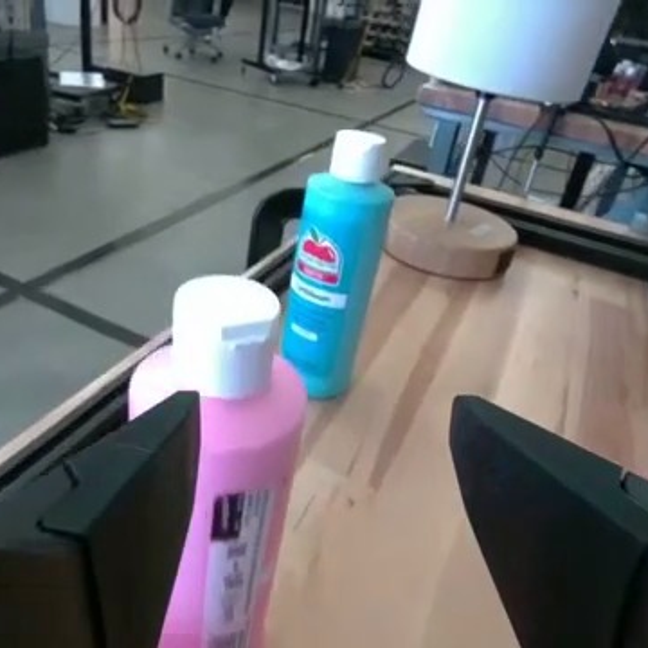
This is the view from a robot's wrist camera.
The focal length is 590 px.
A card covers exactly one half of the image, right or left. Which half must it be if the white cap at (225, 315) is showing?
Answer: Right
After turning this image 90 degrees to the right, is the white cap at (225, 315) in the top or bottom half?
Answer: Top
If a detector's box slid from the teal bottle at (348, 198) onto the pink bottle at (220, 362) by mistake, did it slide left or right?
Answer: Left
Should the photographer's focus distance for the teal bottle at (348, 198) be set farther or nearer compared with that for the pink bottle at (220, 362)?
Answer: Farther
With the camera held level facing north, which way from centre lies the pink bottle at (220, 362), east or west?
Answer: West
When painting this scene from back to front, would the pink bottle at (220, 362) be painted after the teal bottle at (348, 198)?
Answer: Yes
